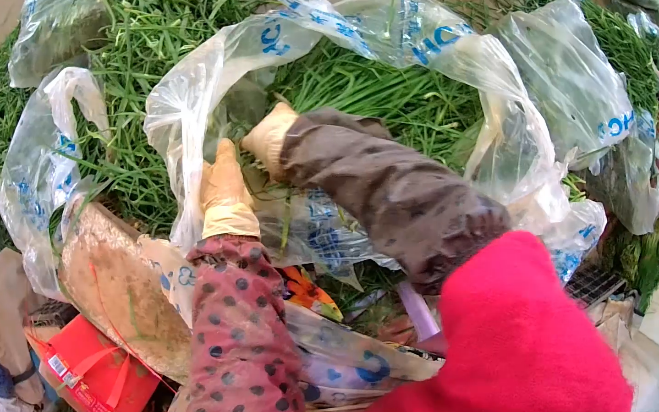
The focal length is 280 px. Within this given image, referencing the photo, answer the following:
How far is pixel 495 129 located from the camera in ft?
1.379

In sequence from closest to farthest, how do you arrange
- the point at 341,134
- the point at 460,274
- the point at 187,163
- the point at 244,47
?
the point at 460,274 → the point at 187,163 → the point at 341,134 → the point at 244,47

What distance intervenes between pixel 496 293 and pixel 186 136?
293 millimetres

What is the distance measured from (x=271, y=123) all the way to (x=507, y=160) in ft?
1.274

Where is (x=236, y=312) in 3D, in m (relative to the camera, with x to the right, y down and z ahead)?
(-0.082, 0.096, 0.229)

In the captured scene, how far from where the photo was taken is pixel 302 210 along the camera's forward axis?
0.430 m

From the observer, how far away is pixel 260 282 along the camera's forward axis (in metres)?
0.247

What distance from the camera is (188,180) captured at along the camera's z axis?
24.8 centimetres

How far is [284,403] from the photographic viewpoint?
187mm

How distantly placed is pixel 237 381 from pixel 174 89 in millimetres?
276

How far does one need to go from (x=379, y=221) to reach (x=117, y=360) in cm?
70.3

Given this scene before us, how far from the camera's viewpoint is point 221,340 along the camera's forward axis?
0.686 ft

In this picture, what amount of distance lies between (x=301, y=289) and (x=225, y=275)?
0.680 feet

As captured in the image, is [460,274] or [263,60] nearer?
[460,274]

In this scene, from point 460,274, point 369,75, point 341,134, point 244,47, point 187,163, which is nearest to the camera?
point 460,274

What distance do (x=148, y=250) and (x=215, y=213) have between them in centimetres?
18.1

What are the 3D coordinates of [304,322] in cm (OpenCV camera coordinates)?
(-2.8, 13.6, 30.8)

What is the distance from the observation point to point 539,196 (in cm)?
40.2

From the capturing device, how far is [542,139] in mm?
318

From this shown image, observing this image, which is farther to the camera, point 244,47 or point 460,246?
point 244,47

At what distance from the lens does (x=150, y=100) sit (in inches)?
9.52

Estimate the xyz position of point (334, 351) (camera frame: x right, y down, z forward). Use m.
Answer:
(0.007, 0.167, 0.290)
